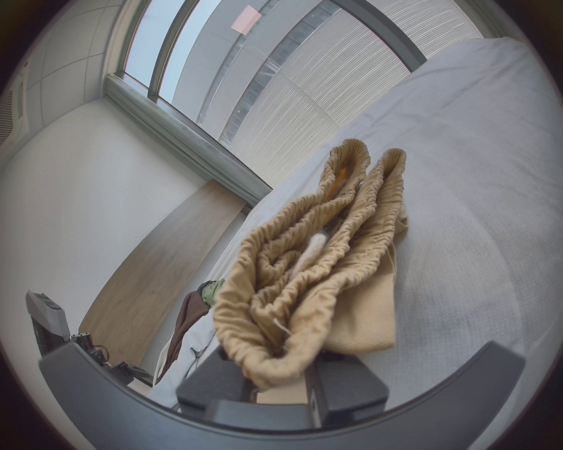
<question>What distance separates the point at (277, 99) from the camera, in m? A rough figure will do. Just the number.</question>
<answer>0.84</answer>
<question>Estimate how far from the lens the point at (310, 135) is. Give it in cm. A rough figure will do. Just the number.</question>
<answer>92</answer>
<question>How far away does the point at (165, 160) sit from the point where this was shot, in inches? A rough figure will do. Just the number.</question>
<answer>43</answer>
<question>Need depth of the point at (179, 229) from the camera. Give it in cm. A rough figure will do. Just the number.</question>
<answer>91</answer>
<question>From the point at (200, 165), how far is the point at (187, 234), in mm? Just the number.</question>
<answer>623</answer>
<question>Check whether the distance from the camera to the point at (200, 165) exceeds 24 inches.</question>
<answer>yes</answer>
